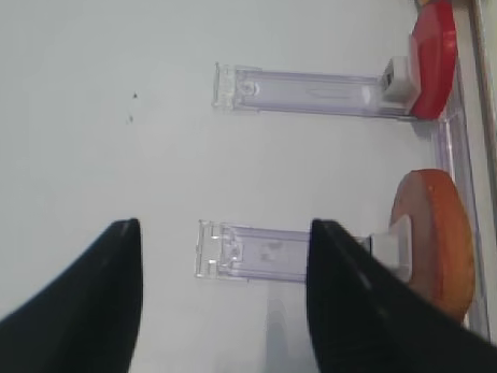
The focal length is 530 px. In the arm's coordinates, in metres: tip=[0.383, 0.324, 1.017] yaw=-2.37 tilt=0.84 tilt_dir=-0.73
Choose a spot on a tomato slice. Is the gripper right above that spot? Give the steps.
Tomato slice: at (435, 61)
Going straight down, the gripper lands at: (246, 332)
Error right in the picture ≈ 0.128 m
Error up in the picture ≈ 0.156 m
Picture right, in the arm's axes = (cos(yaw), sin(yaw)) = (cos(-2.37), sin(-2.37)) = (-0.717, -0.697)
Picture up, in the arm's axes = (-sin(yaw), cos(yaw)) = (0.697, -0.717)
Move = error right · picture right + error up · picture up = 0.128 · (-0.717, -0.697) + 0.156 · (0.697, -0.717) = (0.017, -0.201) m
New position = tip + move = (0.383, 0.324) + (0.017, -0.201) = (0.400, 0.123) m
Length of the move = √(0.017² + (-0.201)²) = 0.202 m
Lined up (within 0.02 m)? 0.202 ≥ 0.02, so no
